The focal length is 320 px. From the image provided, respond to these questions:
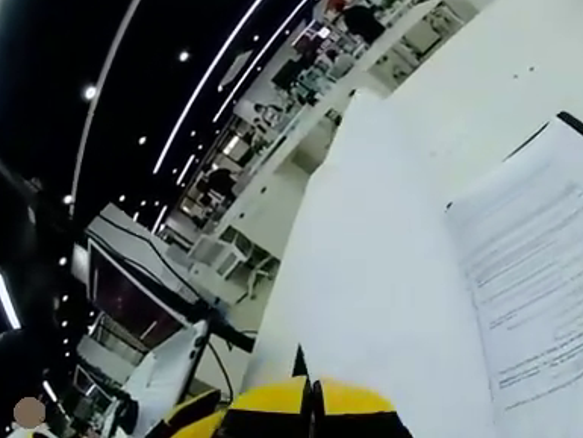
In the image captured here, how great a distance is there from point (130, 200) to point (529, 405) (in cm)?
600.7

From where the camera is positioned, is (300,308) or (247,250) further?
(247,250)

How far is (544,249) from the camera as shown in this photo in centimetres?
19.8

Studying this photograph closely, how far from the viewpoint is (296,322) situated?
54.0 cm

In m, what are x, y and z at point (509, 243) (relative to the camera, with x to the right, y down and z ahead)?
(0.193, 0.018, 0.237)

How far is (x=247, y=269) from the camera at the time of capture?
3493mm

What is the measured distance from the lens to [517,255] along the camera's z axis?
22.1 centimetres

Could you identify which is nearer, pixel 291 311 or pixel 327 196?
pixel 291 311

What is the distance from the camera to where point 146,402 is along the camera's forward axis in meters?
0.571

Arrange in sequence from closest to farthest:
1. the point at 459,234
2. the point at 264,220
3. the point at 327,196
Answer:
the point at 459,234
the point at 327,196
the point at 264,220

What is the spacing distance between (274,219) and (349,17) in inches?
121.29

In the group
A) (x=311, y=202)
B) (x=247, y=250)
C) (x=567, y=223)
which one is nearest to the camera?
(x=567, y=223)

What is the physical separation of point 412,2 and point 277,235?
4.092 m

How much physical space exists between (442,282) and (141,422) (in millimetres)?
635

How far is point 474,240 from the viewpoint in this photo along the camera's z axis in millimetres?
281

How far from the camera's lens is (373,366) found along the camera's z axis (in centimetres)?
30.2

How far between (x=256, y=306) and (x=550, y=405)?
3114 mm

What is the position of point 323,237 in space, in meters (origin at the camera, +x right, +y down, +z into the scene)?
(0.069, 0.039, 0.691)

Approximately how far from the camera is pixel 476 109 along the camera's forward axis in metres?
0.444

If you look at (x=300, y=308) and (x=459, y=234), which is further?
(x=300, y=308)

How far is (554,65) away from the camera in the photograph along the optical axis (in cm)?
30.4

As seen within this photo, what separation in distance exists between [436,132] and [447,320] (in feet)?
1.274

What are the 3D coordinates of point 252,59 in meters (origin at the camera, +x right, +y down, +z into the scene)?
(-0.816, -3.226, 5.897)
